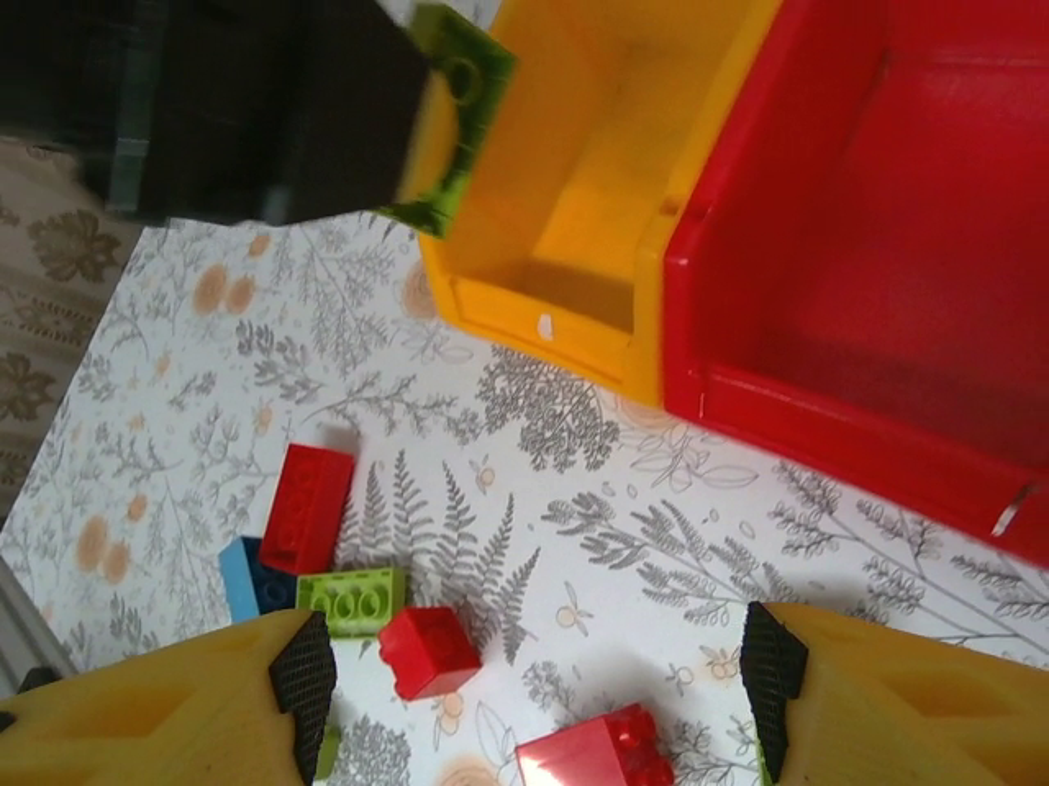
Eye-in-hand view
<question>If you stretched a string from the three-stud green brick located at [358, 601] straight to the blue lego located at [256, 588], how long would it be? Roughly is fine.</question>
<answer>~2 in</answer>
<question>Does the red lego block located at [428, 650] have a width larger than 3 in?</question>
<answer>No</answer>
